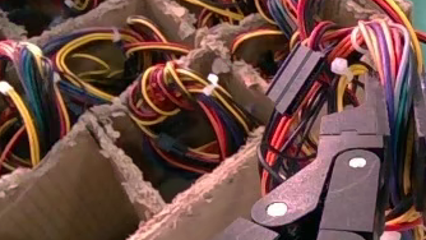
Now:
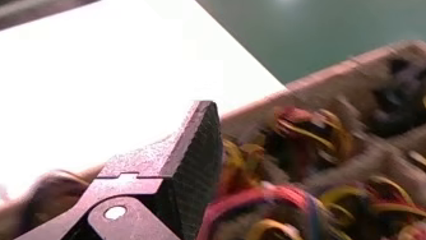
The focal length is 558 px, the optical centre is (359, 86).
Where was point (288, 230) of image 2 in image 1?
[3, 87]
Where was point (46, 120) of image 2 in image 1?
out of view
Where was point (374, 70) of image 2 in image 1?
out of view
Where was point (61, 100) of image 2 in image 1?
out of view
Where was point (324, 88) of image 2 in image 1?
out of view
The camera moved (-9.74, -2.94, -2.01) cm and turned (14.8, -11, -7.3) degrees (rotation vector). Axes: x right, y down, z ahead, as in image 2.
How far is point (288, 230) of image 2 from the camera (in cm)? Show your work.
In image 1: (3, 87)
Lens distortion: small
With the camera's turn undone = (3, 87) rotated by (-14.8, 11, 7.3) degrees = (126, 191)
Shift in x = 126 - 288 = -162 px
Pixels from centre = 126 - 359 = -233 px
Depth = (focal length * move right - pixels from centre * move ahead) / shift = (558 * (-9.74) - (-233) * (-2.01)) / (-162) = (-5434.92 - 468.33) / (-162) = -5903.25 / (-162) = 36.4 cm
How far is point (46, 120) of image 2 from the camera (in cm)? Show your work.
In image 1: out of view, so can't triangulate
Depth: about 77.1 cm
